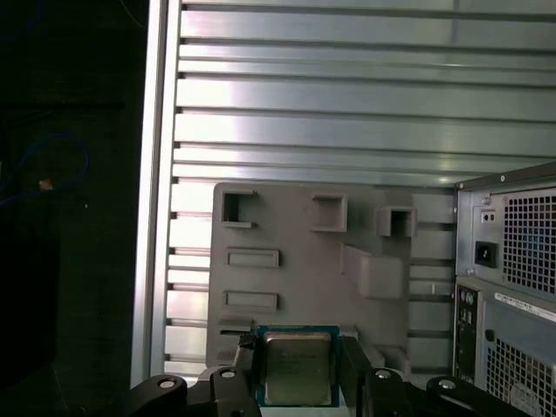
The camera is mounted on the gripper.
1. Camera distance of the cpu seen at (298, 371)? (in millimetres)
149 millimetres.
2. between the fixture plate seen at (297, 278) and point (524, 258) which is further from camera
The fixture plate seen at (297, 278).
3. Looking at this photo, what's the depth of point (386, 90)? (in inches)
15.2 inches.
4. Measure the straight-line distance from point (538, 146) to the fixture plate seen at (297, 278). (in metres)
0.307 metres.
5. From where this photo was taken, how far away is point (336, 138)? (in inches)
15.2 inches.
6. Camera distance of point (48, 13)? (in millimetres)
1268 millimetres.
